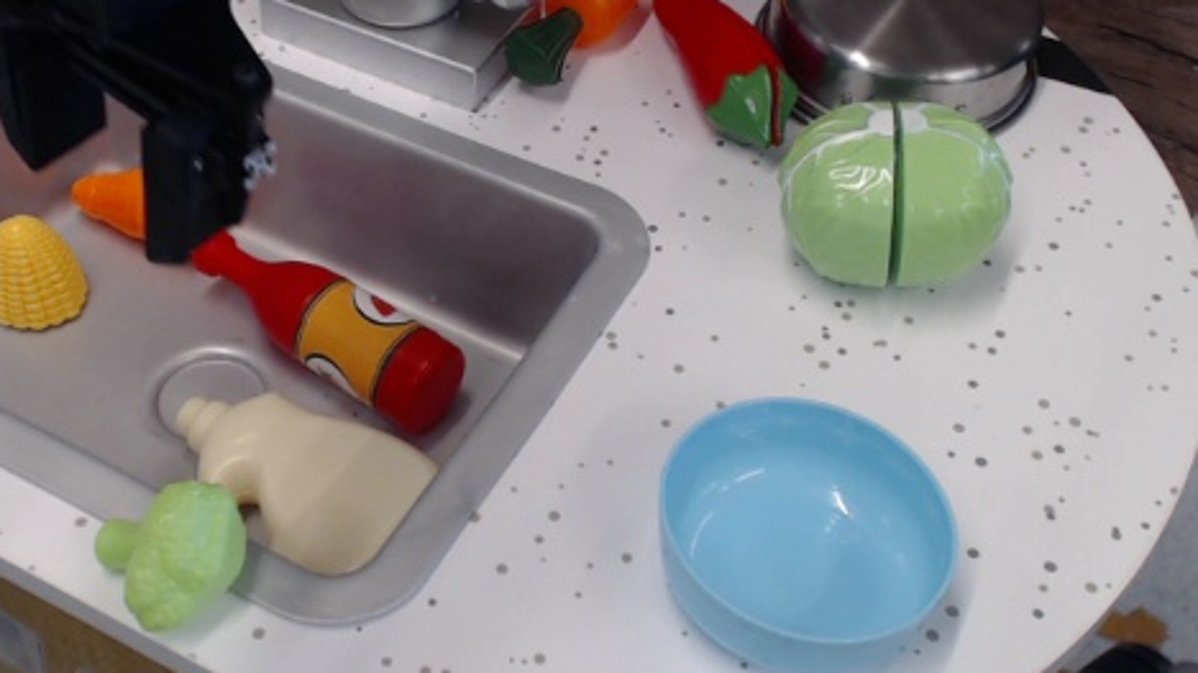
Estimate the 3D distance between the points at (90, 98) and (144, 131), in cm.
6.7
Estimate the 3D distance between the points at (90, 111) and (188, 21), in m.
0.075
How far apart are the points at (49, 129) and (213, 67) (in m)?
0.084
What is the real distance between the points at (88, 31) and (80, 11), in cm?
0.5
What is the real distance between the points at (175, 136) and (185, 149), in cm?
0.4
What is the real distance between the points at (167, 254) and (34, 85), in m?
0.058
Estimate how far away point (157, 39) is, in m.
0.356
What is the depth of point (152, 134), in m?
0.359
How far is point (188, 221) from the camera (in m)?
0.375
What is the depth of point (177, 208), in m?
0.370
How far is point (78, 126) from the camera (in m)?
0.424
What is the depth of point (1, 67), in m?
0.393
